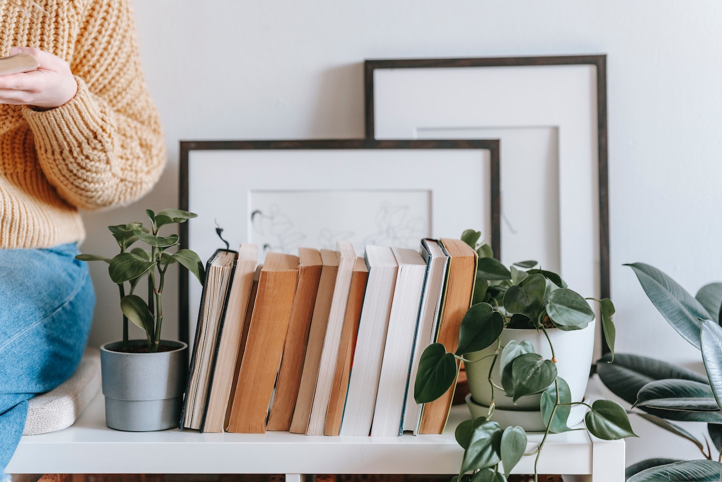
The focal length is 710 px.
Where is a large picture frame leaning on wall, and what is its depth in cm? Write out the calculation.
Location: (332, 196)
Edge pixels: (180, 207), (497, 181)
Size in pixels = sqrt((497 - 180)^2 + (207 - 181)^2) = 318 px
True size: about 43.6 cm
Depth = focal length * true size / size in pixels = 710 * 43.6 / 318 = 97.3 cm
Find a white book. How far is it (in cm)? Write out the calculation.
Location: (425, 323)
Edge pixels: (408, 430), (438, 242)
Size in pixels = sqrt((438 - 408)^2 + (430 - 242)^2) = 190 px
True size: about 20.2 cm
Depth = focal length * true size / size in pixels = 710 * 20.2 / 190 = 75.5 cm
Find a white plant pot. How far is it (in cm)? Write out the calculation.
Location: (565, 364)
Edge pixels: (470, 390), (592, 351)
Size in pixels = sqrt((592 - 470)^2 + (390 - 351)^2) = 128 px
True size: about 13.7 cm
Depth = focal length * true size / size in pixels = 710 * 13.7 / 128 = 76.0 cm
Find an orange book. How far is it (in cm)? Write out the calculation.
Location: (450, 323)
Edge pixels: (433, 433), (464, 242)
Size in pixels = sqrt((464 - 433)^2 + (433 - 242)^2) = 193 px
True size: about 20.4 cm
Depth = focal length * true size / size in pixels = 710 * 20.4 / 193 = 75.0 cm
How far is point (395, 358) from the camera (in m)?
0.753
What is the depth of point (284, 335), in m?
0.762
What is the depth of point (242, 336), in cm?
77.3
